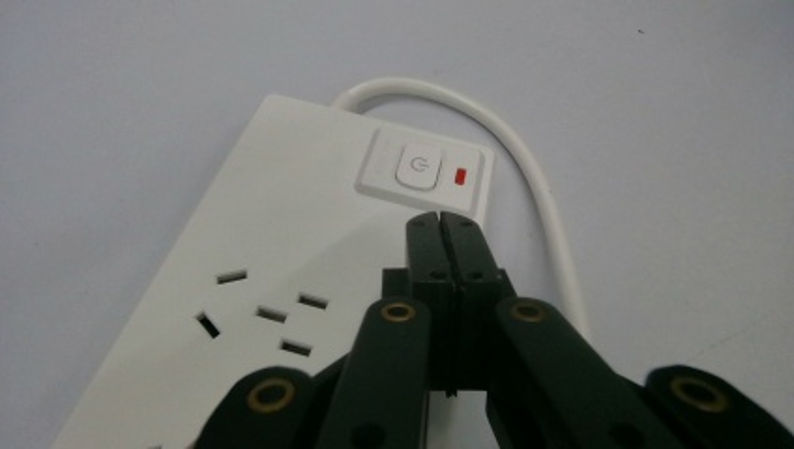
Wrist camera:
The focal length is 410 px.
[request] the power button how wide
[reply] Around 13 millimetres
[request] which is nearer, the power button or the white power strip
[reply] The white power strip
[request] Give me the direct distance from the white power strip seen at (266, 287) to the red indicator seen at (461, 171).
[reply] Around 70 millimetres
[request] In this picture, how far from the camera is the red indicator?
[reply] Around 133 millimetres
